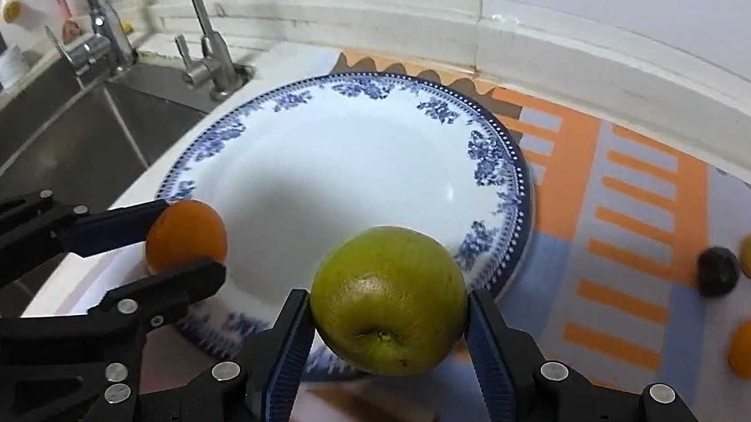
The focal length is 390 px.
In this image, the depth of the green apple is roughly 10.1 cm.
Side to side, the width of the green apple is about 4.8 cm.
